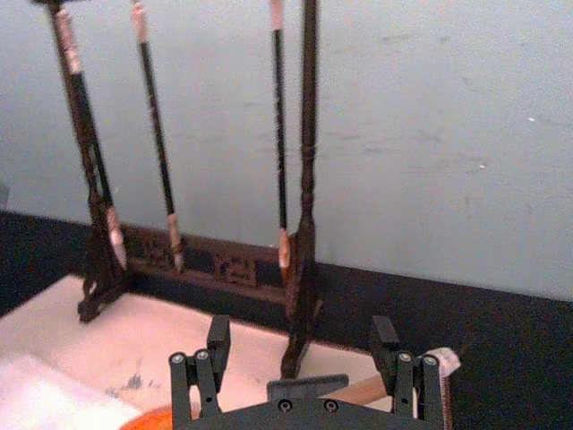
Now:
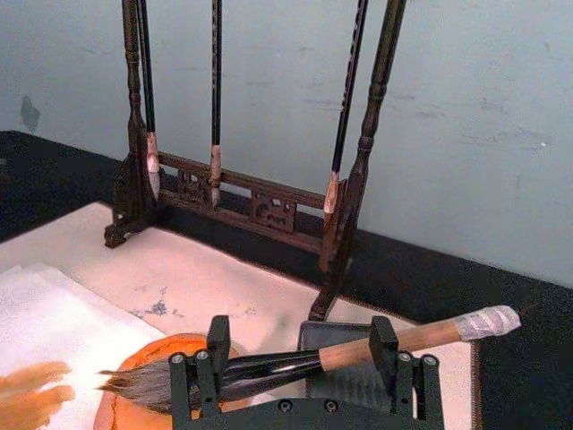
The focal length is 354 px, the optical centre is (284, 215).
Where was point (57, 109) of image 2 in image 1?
[25, 183]
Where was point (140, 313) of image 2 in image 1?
[115, 391]
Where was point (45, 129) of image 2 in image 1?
[15, 203]
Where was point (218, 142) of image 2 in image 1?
[172, 211]
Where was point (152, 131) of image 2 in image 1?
[110, 205]
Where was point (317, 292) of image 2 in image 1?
[287, 343]
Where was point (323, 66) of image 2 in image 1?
[270, 118]
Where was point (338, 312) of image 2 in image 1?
[310, 360]
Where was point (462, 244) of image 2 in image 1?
[428, 266]
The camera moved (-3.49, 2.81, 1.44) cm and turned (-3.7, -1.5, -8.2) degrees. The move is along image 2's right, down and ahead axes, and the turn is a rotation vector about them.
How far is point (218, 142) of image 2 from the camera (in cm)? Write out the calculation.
Same point in image 1: (172, 211)
Lens distortion: small
Corrected for the turn = (172, 211) rotated by (3.7, 1.5, 8.2) degrees = (185, 173)
Disparity in x = 185 - 218 = -33 px
Pixels from centre = 185 - 284 = -99 px
Depth = (focal length · move right - pixels from centre · move ahead) / disparity = (354 · (-3.49) - (-99) · 1.44) / (-33) = (-1235.46 - (-142.56)) / (-33) = -1092.9 / (-33) = 33.1 cm
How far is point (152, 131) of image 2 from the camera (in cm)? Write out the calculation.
Same point in image 1: (110, 205)
Lens distortion: small
Corrected for the turn = (110, 205) rotated by (3.7, 1.5, 8.2) degrees = (125, 158)
Disparity in x = 125 - 152 = -27 px
Pixels from centre = 125 - 284 = -159 px
Depth = (focal length · move right - pixels from centre · move ahead) / disparity = (354 · (-3.49) - (-159) · 1.44) / (-27) = (-1235.46 - (-228.96)) / (-27) = -1006.5 / (-27) = 37.3 cm
